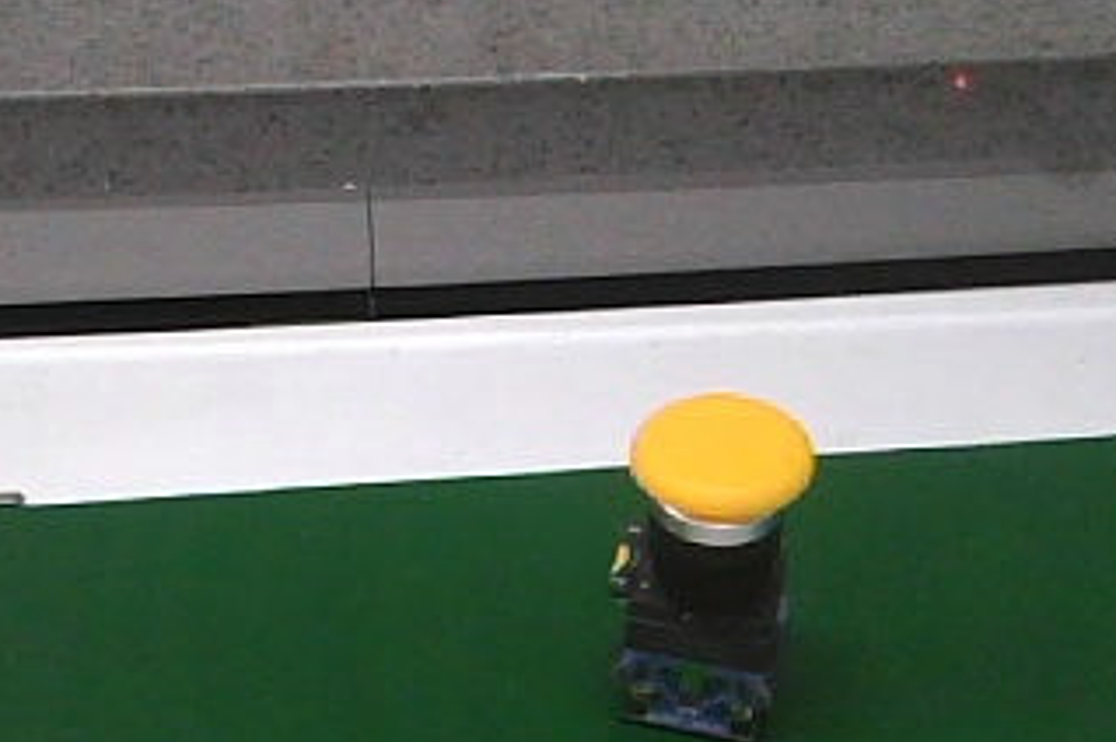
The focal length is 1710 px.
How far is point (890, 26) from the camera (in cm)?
60.0
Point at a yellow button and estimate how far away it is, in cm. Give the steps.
Position in the image: (725, 456)
Edge pixels: (631, 458), (813, 458)
Apparent span = 813 - 631 = 182 px
True span: about 3.7 cm
Depth = focal length * true span / apparent span = 1710 * 3.7 / 182 = 34.8 cm
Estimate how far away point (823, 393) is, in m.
0.607
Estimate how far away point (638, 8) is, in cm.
61.2
